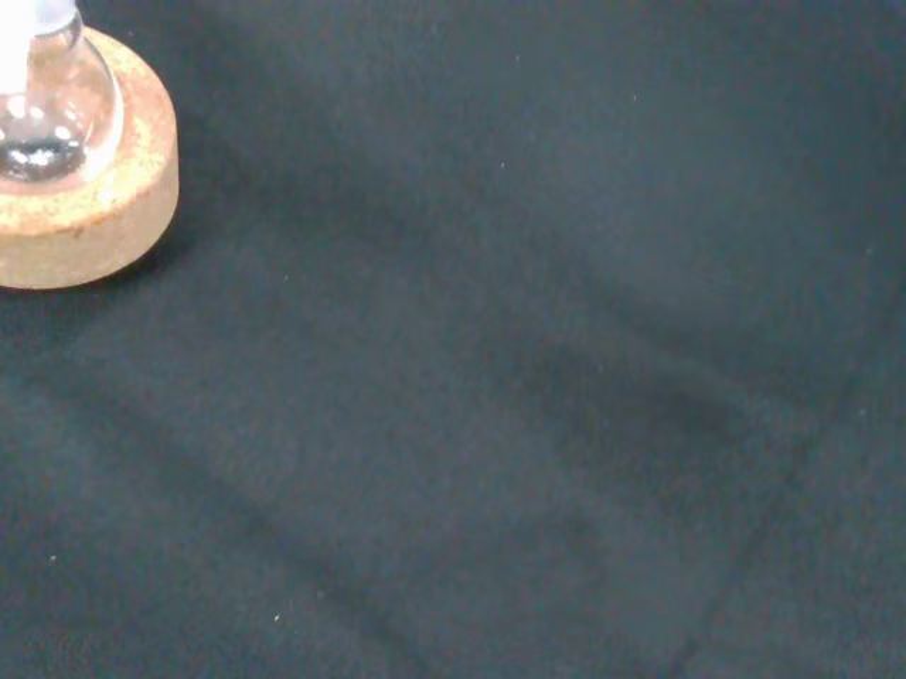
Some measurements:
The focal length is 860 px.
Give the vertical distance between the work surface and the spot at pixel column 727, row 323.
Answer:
Its height is 0.0 centimeters.
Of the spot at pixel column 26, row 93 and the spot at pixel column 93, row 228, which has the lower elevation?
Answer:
It's the spot at pixel column 93, row 228.
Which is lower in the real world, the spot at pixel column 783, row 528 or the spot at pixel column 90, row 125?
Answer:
The spot at pixel column 783, row 528 is lower.
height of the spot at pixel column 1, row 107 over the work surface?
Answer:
It's 4.9 centimeters up.
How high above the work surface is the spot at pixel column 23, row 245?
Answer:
Its height is 2.2 centimeters.
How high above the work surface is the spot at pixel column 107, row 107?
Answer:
Its height is 3.9 centimeters.
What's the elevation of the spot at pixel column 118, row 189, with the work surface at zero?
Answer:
It's 2.9 centimeters up.
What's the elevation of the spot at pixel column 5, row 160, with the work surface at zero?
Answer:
It's 3.7 centimeters up.
